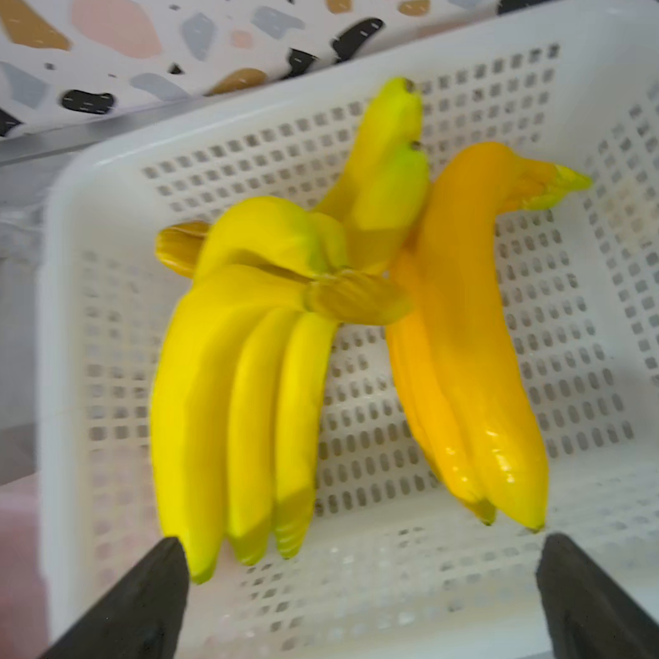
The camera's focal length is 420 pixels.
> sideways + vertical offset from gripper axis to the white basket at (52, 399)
15.3 cm to the left and 3.6 cm down.
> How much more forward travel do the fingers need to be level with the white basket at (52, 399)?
10.2 cm.
